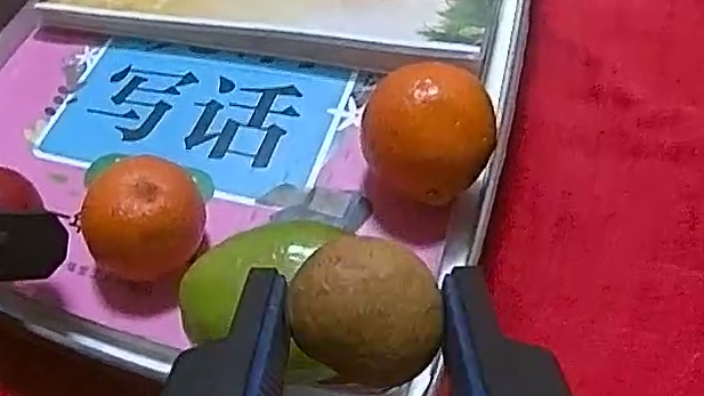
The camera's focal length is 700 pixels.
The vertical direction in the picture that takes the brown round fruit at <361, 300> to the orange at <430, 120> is up.
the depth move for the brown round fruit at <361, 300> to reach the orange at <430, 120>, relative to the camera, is farther
